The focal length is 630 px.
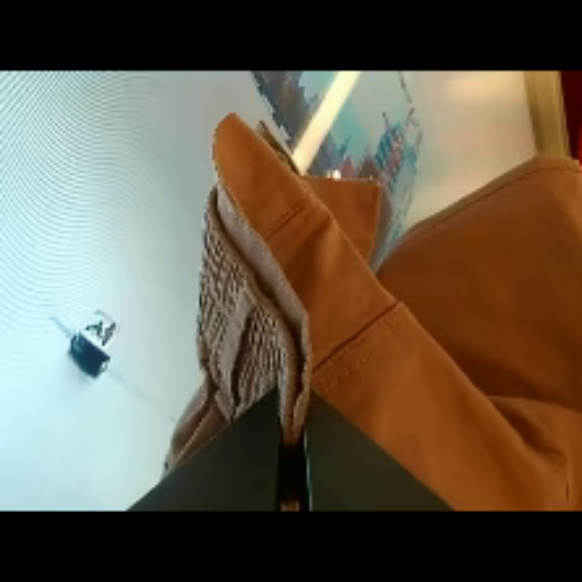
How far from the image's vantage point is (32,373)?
0.210 metres

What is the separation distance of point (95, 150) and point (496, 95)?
0.522m

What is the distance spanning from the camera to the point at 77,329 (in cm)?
22.4

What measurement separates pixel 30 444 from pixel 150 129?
0.417 ft

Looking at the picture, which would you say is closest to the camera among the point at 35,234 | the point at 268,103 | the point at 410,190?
the point at 35,234

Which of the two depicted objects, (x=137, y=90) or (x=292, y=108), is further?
(x=292, y=108)

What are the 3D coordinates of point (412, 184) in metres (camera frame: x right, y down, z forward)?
(0.092, -0.080, 0.477)

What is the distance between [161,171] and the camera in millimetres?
256

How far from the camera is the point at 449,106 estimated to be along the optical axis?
0.531 m

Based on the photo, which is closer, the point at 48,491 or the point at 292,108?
the point at 48,491

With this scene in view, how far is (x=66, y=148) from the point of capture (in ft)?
0.712

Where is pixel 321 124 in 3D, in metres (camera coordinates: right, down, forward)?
(0.017, -0.095, 0.359)

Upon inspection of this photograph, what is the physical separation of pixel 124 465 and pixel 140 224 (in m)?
0.096

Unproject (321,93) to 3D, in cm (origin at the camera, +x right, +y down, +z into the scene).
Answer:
(1.7, -11.2, 35.7)

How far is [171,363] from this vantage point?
265mm

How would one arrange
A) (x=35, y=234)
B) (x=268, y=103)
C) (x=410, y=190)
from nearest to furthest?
1. (x=35, y=234)
2. (x=268, y=103)
3. (x=410, y=190)

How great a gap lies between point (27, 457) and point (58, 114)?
117 millimetres

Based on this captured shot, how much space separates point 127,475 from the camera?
248 millimetres

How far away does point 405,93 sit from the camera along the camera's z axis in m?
0.454

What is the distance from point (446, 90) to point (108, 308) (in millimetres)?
389

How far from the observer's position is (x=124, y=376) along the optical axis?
0.244m

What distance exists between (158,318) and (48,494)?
7.9cm

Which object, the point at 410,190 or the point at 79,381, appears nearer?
the point at 79,381
